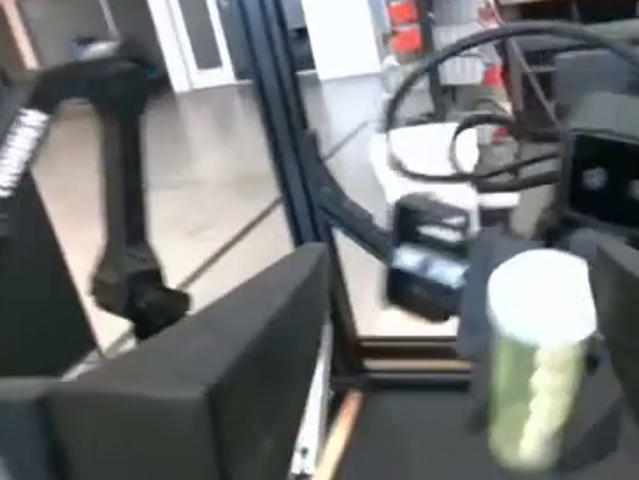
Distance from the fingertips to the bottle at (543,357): 55 mm.
